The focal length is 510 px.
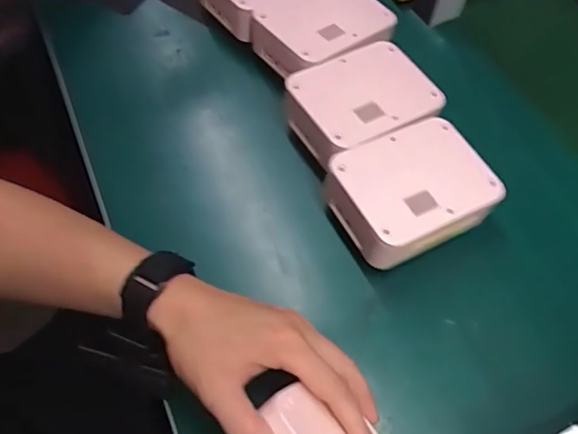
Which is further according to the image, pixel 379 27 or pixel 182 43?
pixel 182 43

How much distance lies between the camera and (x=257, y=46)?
0.526 metres

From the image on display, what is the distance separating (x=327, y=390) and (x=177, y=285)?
0.120 m

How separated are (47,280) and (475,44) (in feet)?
1.625

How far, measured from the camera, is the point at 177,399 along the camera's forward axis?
0.358 meters

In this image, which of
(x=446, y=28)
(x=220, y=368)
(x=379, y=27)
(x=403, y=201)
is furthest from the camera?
(x=446, y=28)

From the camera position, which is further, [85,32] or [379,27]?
[85,32]

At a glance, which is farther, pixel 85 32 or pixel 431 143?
pixel 85 32

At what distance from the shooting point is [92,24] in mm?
607

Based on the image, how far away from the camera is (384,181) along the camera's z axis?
426 mm

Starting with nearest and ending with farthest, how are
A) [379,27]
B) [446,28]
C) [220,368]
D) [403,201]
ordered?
[220,368], [403,201], [379,27], [446,28]

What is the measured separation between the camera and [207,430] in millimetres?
363

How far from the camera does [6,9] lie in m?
0.596

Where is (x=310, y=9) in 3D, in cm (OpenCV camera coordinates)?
(2.2, -21.3, 52.7)

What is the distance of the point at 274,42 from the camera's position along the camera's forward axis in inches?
19.59

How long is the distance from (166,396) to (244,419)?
94mm

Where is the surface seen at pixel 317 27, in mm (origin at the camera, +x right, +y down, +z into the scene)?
(28, -189, 510)

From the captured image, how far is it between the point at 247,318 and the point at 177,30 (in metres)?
0.408

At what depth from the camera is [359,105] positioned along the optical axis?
0.471 meters

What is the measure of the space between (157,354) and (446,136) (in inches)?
12.05

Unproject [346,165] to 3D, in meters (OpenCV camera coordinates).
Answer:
(0.048, -0.043, 0.432)

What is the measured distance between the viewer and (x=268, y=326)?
332 millimetres

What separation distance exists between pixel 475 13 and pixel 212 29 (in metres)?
0.306
